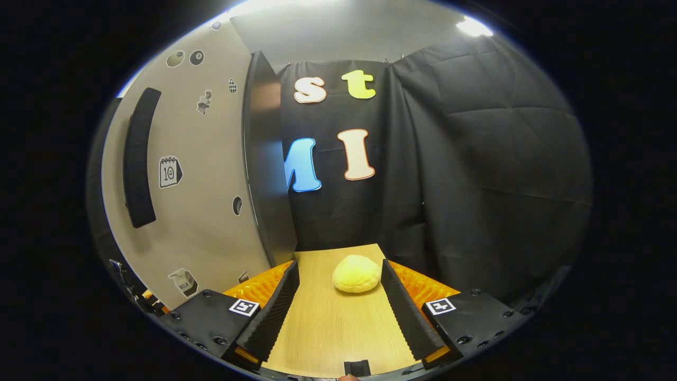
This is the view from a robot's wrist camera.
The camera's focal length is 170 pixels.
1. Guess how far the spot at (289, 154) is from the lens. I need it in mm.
The camera is 800mm from the spot at (289, 154).
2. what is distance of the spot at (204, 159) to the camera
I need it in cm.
I'd say 19.6cm.
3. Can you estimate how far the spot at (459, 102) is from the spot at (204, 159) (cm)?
About 89.4cm.
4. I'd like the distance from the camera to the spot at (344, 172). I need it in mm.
About 855mm from the camera.
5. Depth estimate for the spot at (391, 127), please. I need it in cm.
The camera is 83.4cm from the spot at (391, 127).
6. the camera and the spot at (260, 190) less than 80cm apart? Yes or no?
yes
